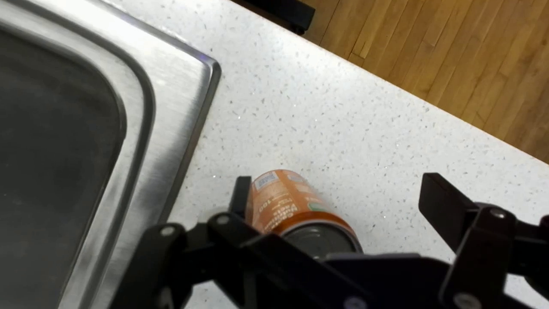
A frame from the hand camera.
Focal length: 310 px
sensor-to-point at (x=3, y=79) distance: 9.4 inches
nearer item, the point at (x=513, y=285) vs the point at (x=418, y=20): the point at (x=513, y=285)
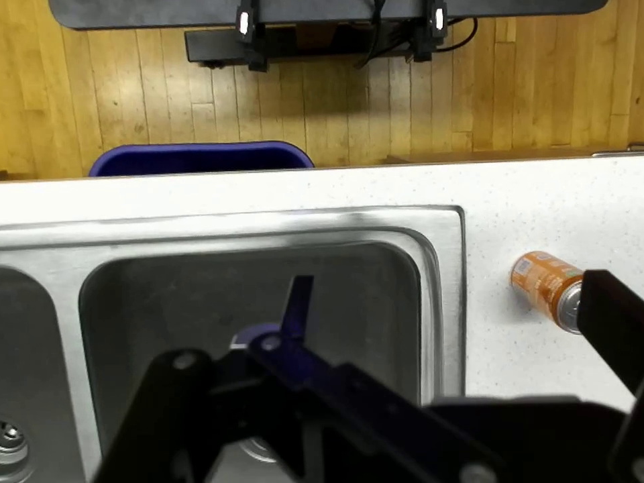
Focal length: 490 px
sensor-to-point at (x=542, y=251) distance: 21.7 inches
